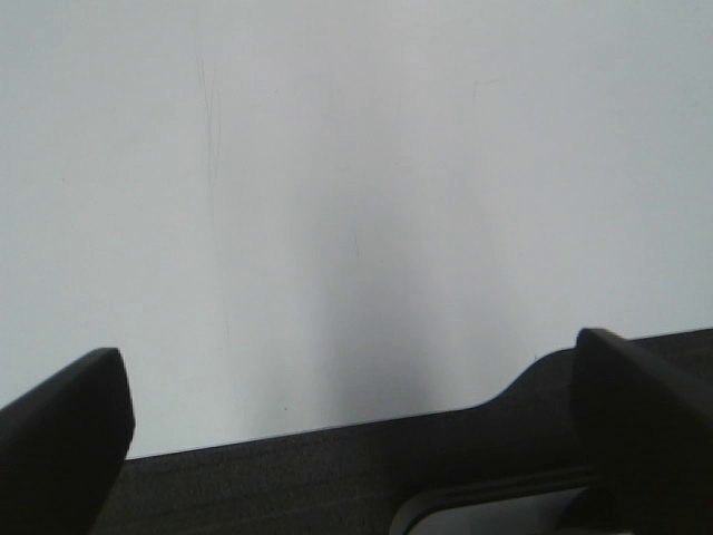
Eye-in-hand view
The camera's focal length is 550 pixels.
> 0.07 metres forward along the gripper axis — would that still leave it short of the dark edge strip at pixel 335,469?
yes
